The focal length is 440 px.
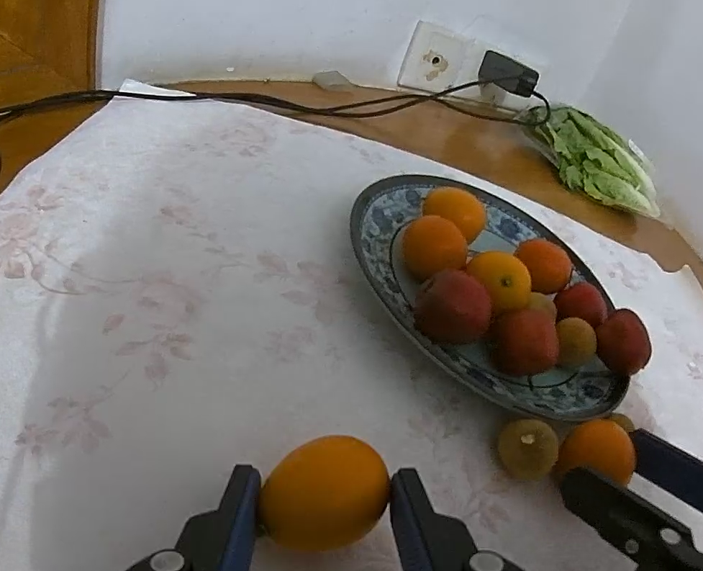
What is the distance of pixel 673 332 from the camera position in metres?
0.300

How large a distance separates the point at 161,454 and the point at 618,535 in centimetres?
15.0

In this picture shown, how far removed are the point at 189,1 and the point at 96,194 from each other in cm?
22.6

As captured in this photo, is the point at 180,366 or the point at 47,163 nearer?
the point at 180,366

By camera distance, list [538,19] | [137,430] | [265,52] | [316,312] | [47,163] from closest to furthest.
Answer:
[137,430] → [316,312] → [47,163] → [265,52] → [538,19]

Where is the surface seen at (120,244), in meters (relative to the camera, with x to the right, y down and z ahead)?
(-0.103, -0.022, 0.181)

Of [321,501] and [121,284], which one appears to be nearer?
[321,501]

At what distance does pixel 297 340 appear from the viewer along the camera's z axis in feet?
0.563

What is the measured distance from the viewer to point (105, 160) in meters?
0.227

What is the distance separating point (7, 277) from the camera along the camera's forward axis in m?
0.149

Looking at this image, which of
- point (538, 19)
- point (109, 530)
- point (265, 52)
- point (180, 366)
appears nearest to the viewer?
point (109, 530)

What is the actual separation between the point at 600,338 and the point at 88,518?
230mm

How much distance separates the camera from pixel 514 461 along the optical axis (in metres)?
0.148

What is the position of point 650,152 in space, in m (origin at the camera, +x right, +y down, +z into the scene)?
(0.497, -0.247, 0.599)

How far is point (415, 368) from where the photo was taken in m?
0.181

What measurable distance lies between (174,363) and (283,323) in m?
0.047

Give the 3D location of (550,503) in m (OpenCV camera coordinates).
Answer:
(0.084, 0.085, 0.152)

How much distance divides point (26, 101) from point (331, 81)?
0.291 metres

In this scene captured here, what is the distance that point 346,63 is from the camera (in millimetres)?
441

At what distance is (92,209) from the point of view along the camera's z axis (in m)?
0.193

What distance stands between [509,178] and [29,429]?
0.411 meters

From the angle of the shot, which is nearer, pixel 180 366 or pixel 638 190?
pixel 180 366

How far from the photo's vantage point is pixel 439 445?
15.7cm
